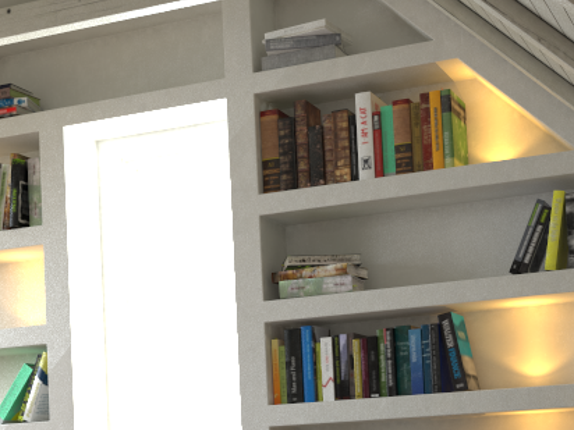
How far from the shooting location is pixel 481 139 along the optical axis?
3.80 meters

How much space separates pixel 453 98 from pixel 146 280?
1.28m

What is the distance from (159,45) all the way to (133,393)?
119 cm

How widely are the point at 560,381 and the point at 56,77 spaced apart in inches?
82.2

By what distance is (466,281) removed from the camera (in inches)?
139

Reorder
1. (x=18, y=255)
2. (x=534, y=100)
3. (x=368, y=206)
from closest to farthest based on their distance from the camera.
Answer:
1. (x=534, y=100)
2. (x=368, y=206)
3. (x=18, y=255)

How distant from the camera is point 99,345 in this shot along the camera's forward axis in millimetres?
4178

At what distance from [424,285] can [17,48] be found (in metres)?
1.80

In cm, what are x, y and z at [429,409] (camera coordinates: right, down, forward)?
(41, 56, 350)

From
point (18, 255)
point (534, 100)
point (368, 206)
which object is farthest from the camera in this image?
point (18, 255)

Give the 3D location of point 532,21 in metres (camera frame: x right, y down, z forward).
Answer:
(0.48, -0.37, 2.45)

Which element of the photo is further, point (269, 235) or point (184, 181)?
point (184, 181)

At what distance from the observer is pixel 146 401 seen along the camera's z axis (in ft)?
13.9

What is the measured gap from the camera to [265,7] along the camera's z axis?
408 cm

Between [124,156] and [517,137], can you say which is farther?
[124,156]

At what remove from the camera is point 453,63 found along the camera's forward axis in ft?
12.2

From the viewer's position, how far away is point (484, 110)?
3.81m

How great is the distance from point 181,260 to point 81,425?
0.69 metres

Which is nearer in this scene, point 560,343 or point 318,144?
point 560,343

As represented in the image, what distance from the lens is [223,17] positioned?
3996mm

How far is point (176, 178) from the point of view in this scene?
439cm

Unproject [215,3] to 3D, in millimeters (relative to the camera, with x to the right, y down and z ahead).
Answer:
(-231, -678, 4158)

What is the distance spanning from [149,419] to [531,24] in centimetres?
227
